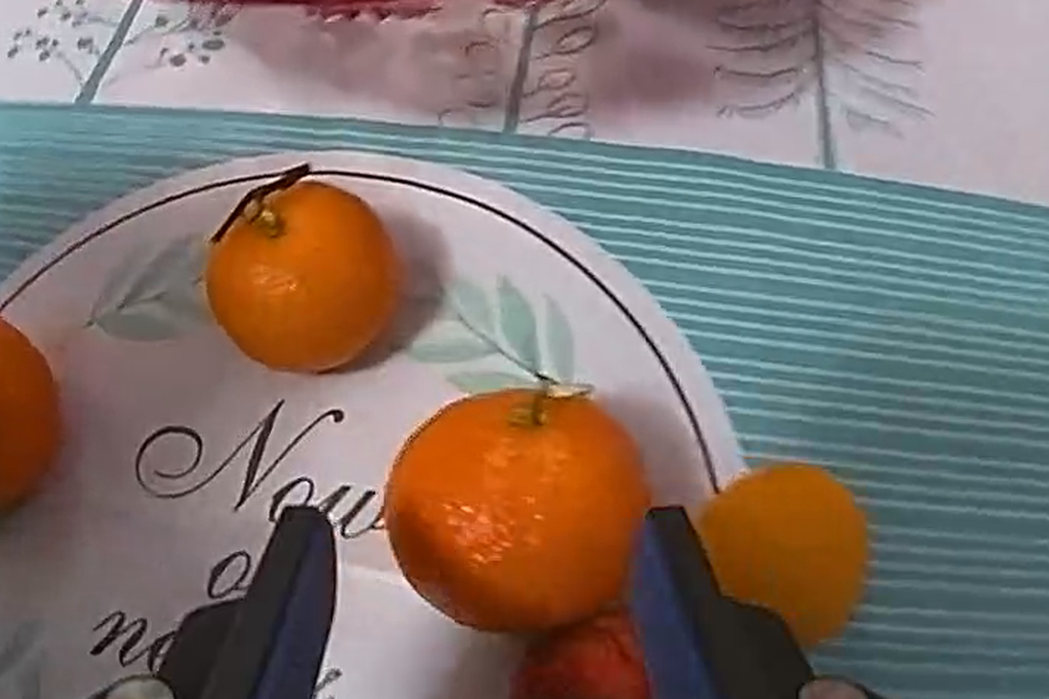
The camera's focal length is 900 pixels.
Q: Seen through the front of a slide of this image, which side holds the stemmed tangerine at pixel [302, 275], left or right?
A. left
B. right
A: A
Q: Taking max over x of the image's centre point and the small orange fruit at pixel [789, 546], which would be picked, the centre or the object?
A. the centre
B. the object
A: B
Q: Is it true or false that the small orange fruit at pixel [789, 546] lies on the side of the stemmed tangerine at pixel [302, 275] opposite the right?
A. false
B. true
A: A
